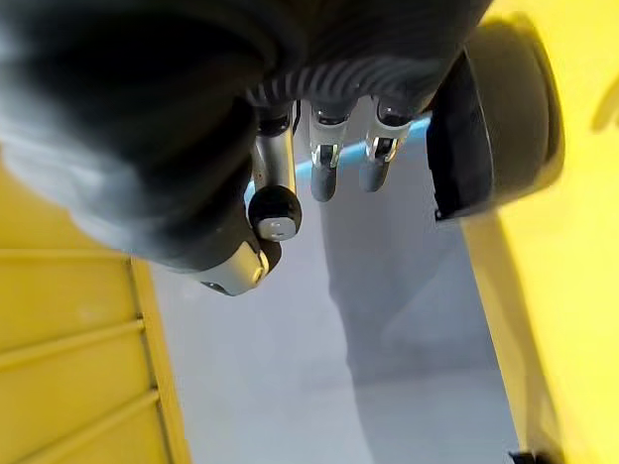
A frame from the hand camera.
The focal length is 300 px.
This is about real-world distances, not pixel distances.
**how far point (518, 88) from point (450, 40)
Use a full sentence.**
A string stretched from point (518, 88) to point (450, 40) would measure 254 millimeters.

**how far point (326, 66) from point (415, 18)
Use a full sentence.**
A string stretched from point (326, 66) to point (415, 18) would measure 21 millimeters.

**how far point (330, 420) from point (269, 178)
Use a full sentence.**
A string stretched from point (330, 420) to point (269, 178) would measure 900 millimeters.

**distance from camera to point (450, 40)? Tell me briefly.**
Point (450, 40) appears at a camera distance of 76 millimeters.

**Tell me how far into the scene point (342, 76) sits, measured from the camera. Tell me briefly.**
Point (342, 76) appears at a camera distance of 75 millimeters.

